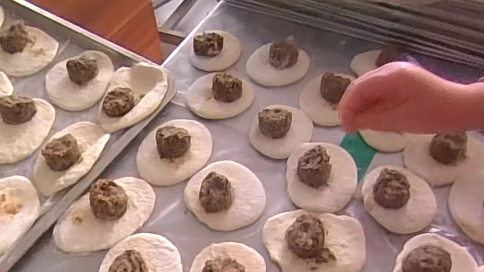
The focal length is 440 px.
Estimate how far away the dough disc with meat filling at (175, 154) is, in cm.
54.0
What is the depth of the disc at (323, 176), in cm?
51.7
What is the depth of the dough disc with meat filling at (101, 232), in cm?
48.0
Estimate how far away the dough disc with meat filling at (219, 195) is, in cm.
49.9
